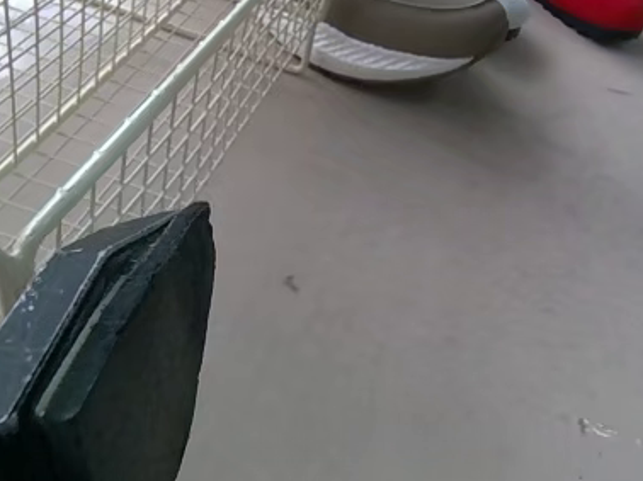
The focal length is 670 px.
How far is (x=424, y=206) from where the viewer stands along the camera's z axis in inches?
12.27

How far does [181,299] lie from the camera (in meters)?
0.09

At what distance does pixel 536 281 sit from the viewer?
0.29 meters

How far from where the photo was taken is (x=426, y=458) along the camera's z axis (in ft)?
0.75

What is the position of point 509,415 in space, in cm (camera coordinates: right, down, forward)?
(6.9, 6.3, 24.6)

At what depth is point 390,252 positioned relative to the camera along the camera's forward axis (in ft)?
0.94

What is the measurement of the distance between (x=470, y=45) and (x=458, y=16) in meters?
0.02

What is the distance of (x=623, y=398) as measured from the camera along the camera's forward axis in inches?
10.31

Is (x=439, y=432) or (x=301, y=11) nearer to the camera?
(x=439, y=432)

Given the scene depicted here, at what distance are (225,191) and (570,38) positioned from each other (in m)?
0.30

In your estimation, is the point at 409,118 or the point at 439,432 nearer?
the point at 439,432

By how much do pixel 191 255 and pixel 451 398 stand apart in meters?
0.18

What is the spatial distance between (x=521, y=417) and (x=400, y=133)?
15.7cm

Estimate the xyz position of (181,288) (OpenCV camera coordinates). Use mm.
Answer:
(-17, 6, 85)

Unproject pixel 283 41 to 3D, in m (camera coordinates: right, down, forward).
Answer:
(-0.019, -0.102, 0.338)

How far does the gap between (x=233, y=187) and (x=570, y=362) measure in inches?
6.19

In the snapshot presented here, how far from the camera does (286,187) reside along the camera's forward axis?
30.0 centimetres

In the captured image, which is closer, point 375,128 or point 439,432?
point 439,432

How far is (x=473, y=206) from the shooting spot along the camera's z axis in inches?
12.57

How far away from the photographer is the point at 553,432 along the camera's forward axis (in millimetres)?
245

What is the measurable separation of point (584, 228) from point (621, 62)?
192 mm
